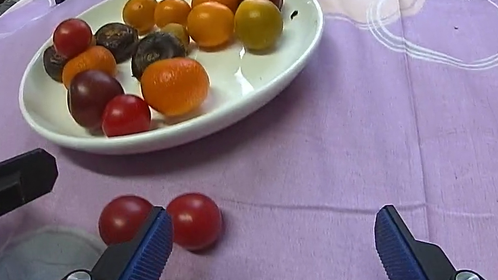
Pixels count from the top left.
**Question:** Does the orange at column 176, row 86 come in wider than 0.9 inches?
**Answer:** Yes

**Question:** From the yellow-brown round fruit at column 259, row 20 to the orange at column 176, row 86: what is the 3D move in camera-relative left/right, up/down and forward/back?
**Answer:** 2 inches to the left; 2 inches down; 2 inches back

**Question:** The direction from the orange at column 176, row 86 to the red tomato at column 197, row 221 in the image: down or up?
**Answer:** Down

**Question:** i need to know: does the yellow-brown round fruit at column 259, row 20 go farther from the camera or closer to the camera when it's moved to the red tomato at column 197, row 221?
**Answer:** Closer

